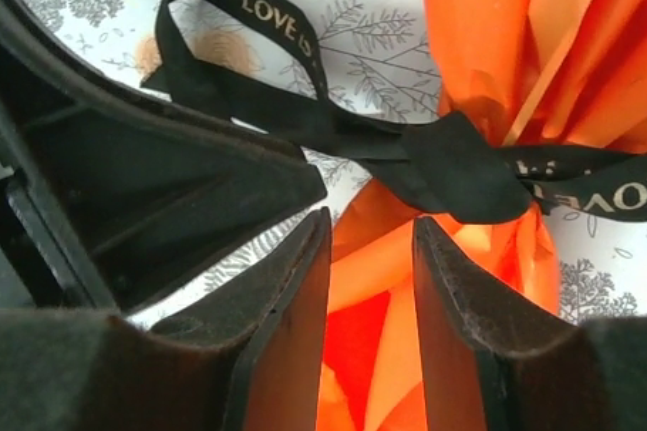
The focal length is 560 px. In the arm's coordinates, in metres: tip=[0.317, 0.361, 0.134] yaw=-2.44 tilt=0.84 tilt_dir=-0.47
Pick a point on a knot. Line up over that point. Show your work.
Knot: pixel (452, 171)
Where the gripper would land: (428, 195)
Error right in the picture ≈ 0.009 m
Error up in the picture ≈ 0.009 m
Picture right, in the arm's axes = (cos(yaw), sin(yaw)) = (cos(-2.44), sin(-2.44)) = (-0.764, -0.645)
Picture up, in the arm's axes = (-sin(yaw), cos(yaw)) = (0.645, -0.764)
Move = error right × picture right + error up × picture up = 0.009 × (-0.764, -0.645) + 0.009 × (0.645, -0.764) = (-0.001, -0.013) m
New position = tip + move = (0.317, 0.361) + (-0.001, -0.013) = (0.316, 0.348) m
Distance to move = √((-0.001)² + (-0.013)²) = 0.013 m
Lined up to begin with (within 0.02 m)? 0.013 < 0.02, so yes
